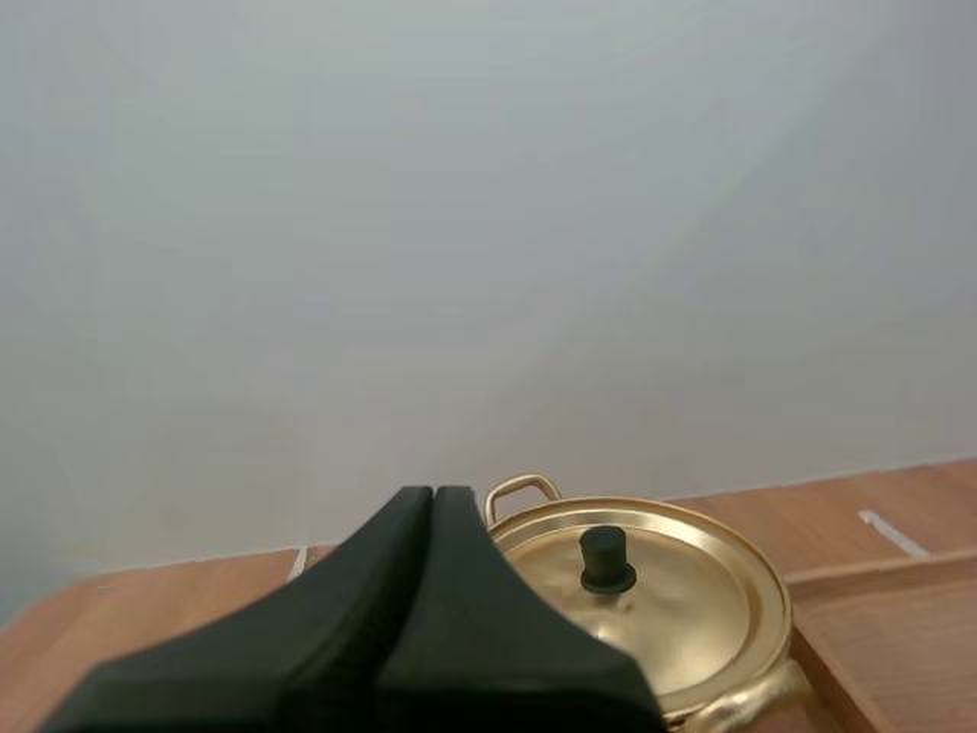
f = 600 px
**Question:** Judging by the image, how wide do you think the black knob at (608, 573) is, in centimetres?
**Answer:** 2.1 cm

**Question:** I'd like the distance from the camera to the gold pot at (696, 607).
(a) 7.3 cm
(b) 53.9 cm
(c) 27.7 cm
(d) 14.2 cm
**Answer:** c

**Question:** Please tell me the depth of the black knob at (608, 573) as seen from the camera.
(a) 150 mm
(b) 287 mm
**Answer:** b

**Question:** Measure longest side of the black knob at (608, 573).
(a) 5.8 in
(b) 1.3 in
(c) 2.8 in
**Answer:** b

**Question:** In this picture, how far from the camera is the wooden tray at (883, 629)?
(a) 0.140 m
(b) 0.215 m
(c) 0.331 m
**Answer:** c

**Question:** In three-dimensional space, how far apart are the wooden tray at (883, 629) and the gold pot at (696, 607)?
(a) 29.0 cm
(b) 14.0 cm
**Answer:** b

